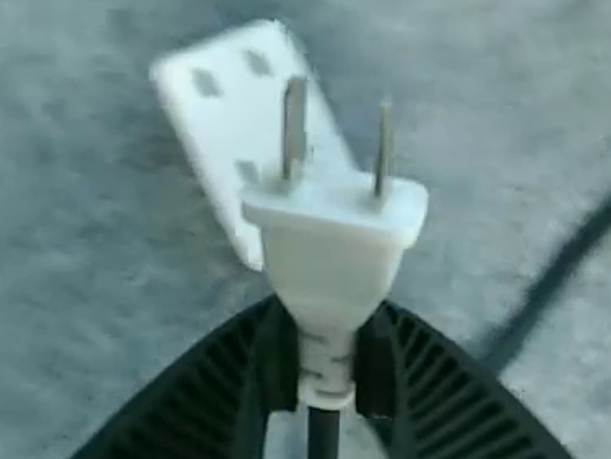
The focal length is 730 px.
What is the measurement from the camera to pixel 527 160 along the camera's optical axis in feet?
0.563

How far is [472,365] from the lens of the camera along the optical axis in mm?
107

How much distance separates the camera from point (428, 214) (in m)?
0.170

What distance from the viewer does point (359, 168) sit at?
6.72 inches

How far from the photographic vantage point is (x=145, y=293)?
0.167 m

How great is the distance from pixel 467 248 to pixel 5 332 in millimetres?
102

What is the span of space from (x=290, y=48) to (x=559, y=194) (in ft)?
0.238

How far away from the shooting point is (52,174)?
0.172 m

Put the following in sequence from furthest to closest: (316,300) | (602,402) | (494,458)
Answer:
1. (602,402)
2. (316,300)
3. (494,458)

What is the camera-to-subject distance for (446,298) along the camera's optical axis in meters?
0.166

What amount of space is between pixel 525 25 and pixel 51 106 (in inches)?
4.55

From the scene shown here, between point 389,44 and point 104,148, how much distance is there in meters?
0.071

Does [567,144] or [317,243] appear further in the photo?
[567,144]

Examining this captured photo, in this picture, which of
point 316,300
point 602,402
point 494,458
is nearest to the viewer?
point 494,458

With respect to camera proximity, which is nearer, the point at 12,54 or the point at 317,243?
the point at 317,243

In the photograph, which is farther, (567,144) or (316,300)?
(567,144)

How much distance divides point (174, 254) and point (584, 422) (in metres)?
0.099

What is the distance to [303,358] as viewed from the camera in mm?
123

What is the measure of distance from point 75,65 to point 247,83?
0.044 meters

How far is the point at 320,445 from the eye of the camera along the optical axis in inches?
5.28

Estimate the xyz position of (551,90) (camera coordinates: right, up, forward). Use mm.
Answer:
(61, 34, 175)

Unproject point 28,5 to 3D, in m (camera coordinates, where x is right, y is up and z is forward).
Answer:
(-0.065, 0.053, 0.179)

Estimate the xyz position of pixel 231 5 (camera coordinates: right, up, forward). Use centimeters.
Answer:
(-1.8, 5.5, 17.9)
